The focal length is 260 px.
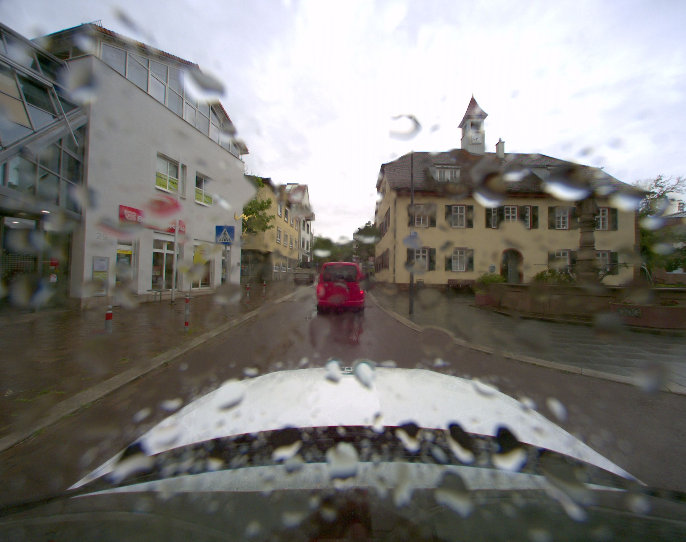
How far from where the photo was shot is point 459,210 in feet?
67.4

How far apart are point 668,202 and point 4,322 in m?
41.9

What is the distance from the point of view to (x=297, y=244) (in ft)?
136

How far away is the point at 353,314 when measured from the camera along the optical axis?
871 cm

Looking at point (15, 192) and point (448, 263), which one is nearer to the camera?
point (15, 192)

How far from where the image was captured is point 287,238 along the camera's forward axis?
116 feet

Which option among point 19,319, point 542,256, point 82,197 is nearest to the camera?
point 19,319

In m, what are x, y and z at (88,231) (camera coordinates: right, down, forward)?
(-8.85, -1.27, 8.75)

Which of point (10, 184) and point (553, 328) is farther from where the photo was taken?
point (553, 328)

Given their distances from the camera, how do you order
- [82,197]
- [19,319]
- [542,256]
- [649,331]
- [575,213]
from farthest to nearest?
1. [542,256]
2. [575,213]
3. [82,197]
4. [19,319]
5. [649,331]

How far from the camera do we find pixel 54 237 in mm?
9118

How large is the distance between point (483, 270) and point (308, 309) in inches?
564

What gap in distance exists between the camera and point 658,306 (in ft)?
20.0

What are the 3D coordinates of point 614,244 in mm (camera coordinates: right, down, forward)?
(18595, -1731, 17882)

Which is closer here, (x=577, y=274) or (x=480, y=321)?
(x=480, y=321)

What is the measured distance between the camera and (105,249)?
30.3 feet

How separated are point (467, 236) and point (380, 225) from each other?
28.9 ft

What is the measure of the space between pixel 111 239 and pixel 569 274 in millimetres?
17014

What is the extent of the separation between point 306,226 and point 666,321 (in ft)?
146

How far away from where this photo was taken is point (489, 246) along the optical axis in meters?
18.0

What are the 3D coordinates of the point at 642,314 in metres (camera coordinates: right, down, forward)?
(7.22, 1.08, 6.27)

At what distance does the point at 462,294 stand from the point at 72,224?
19.9m

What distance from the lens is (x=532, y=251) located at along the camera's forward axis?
18.0 m
